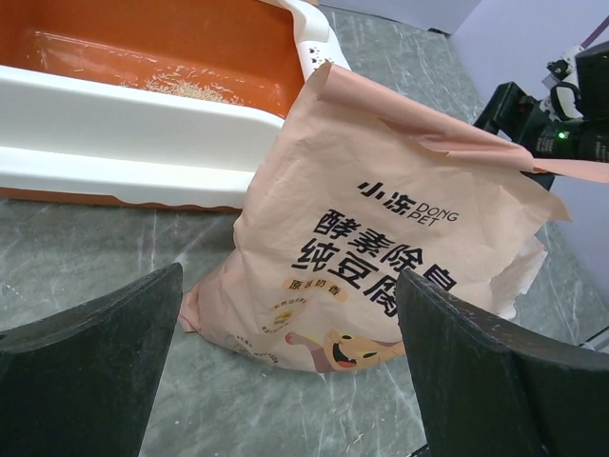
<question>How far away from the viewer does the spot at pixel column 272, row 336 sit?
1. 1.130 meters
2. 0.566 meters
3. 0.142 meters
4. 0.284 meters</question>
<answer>4.</answer>
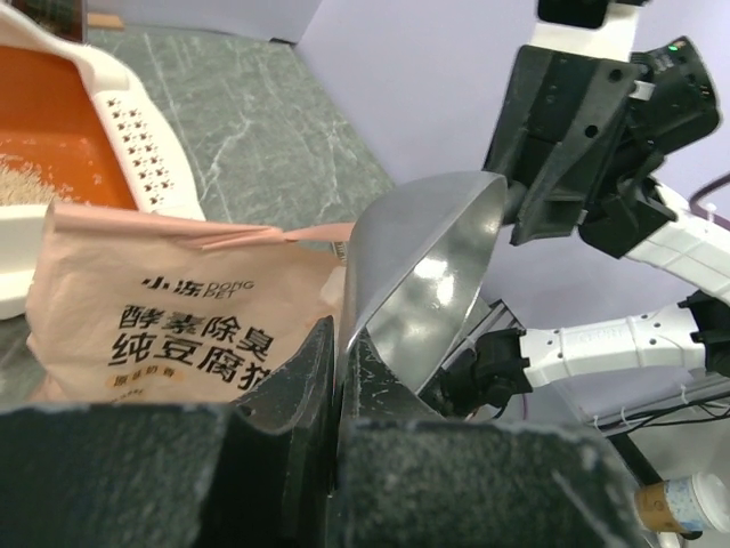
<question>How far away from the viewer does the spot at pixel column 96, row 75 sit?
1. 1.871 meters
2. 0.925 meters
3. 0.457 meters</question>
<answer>3.</answer>
